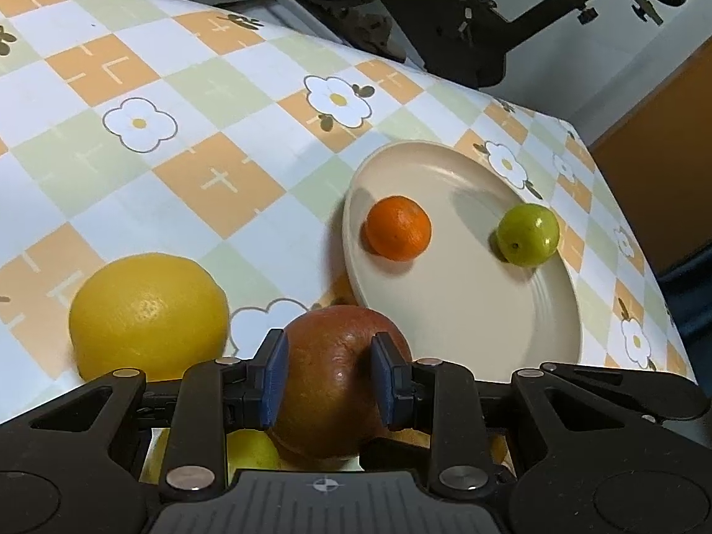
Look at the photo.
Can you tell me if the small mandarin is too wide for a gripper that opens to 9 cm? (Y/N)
N
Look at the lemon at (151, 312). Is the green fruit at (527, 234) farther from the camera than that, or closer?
farther
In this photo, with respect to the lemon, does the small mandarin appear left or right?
right
